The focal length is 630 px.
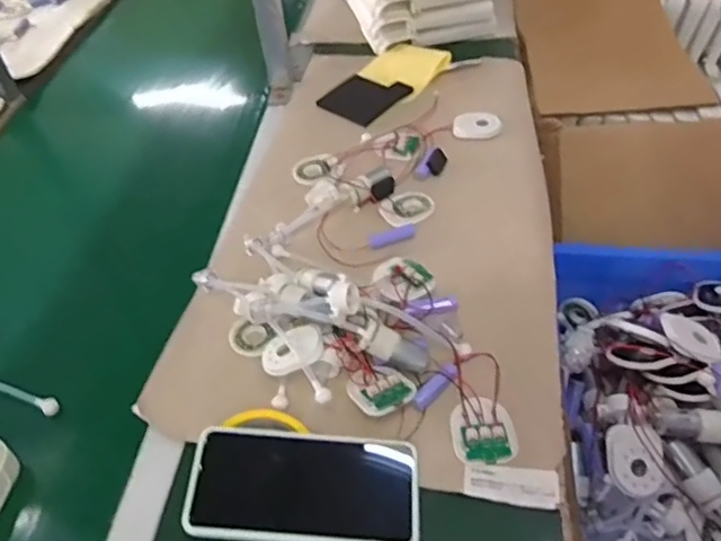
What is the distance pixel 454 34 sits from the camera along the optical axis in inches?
36.61

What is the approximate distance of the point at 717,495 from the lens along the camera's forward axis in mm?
529

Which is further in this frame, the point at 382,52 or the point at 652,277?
the point at 382,52

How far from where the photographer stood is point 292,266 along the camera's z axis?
2.080 ft

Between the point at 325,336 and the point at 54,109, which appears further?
the point at 54,109

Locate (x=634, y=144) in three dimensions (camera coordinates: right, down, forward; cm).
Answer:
(33.3, -15.3, 77.2)

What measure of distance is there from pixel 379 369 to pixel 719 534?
0.33m

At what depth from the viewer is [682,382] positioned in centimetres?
57.6

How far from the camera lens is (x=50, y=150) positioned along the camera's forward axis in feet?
3.31

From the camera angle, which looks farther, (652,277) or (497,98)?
(497,98)

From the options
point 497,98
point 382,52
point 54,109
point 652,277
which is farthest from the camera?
point 54,109

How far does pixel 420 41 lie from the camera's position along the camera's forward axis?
3.022 feet

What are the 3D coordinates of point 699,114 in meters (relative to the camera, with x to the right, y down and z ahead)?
(0.436, -0.201, 0.822)

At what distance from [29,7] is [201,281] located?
89.1cm

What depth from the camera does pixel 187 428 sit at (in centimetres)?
52.0

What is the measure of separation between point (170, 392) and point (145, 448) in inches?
1.92

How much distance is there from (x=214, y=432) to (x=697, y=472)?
0.41 meters

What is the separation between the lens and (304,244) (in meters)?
0.66

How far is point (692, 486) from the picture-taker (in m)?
0.54

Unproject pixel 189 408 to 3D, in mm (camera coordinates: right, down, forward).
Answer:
(-145, 117, 530)

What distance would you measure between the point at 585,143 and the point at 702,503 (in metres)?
0.43

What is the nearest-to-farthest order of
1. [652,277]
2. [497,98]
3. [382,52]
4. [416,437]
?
[416,437] → [652,277] → [497,98] → [382,52]

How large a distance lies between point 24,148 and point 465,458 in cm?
83.7
